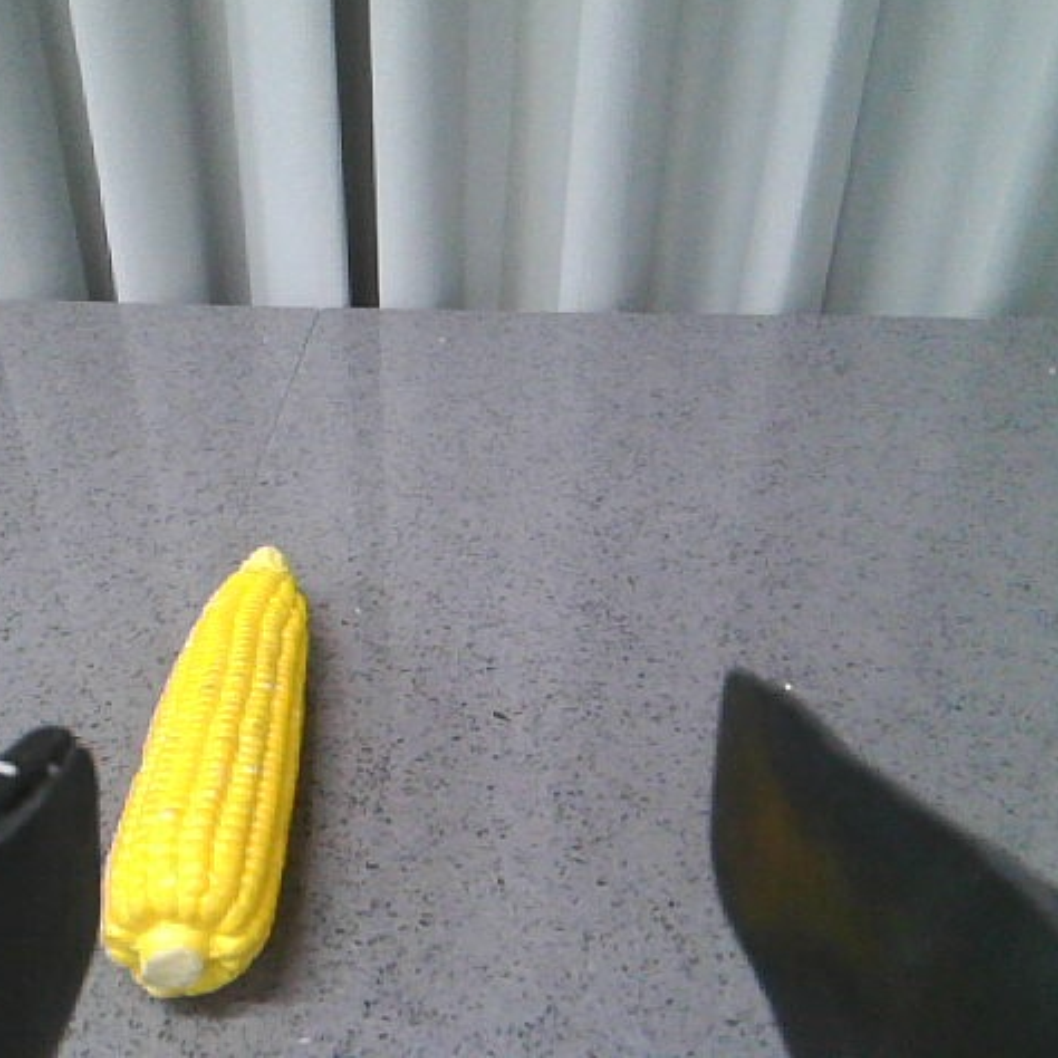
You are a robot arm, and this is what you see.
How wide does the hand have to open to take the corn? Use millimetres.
45 millimetres
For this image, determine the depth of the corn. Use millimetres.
294 millimetres
